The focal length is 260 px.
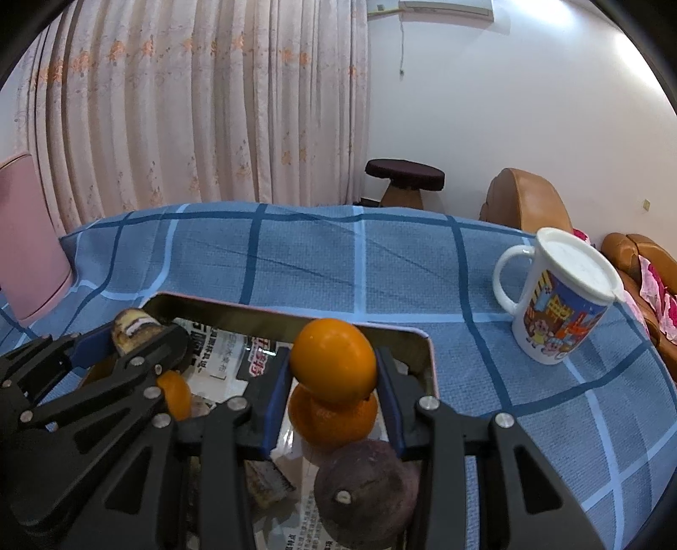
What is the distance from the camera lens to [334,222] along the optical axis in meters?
0.251

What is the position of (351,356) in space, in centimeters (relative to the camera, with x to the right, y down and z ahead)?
(0.8, 2.6, 10.0)

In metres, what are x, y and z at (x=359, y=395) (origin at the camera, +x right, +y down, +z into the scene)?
(0.012, 0.044, 0.101)

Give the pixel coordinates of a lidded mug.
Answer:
(554, 296)

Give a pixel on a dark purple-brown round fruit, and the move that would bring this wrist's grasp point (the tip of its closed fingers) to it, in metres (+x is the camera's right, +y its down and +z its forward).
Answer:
[365,493], offset (0.012, 0.038, -0.056)

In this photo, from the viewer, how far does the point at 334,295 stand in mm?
232

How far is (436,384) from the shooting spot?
11.4 centimetres

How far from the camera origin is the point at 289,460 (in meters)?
0.122

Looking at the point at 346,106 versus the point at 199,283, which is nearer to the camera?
the point at 199,283

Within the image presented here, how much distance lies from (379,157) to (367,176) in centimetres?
23.2

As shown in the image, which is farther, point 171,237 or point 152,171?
point 152,171

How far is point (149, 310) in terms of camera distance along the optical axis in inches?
6.31

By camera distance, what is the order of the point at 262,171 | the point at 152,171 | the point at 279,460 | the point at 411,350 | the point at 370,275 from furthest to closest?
the point at 262,171 → the point at 152,171 → the point at 370,275 → the point at 411,350 → the point at 279,460

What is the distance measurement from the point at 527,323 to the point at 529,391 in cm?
6.0

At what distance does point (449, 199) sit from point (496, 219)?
101.8 cm

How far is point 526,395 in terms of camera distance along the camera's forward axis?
14.7 cm

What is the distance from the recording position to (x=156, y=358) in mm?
104

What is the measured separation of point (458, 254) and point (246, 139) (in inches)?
49.74

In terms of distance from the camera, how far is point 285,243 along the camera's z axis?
0.247 metres
